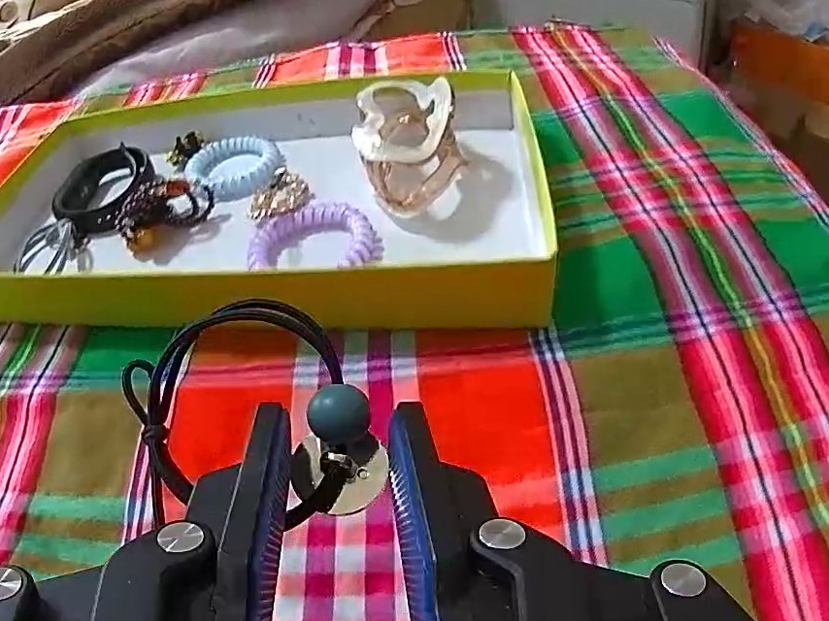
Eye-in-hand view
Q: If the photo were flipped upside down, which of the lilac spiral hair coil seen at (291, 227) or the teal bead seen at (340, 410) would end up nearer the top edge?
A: the teal bead
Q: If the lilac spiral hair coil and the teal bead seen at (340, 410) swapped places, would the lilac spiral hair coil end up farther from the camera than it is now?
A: no
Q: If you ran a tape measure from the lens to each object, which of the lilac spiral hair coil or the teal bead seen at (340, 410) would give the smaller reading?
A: the teal bead
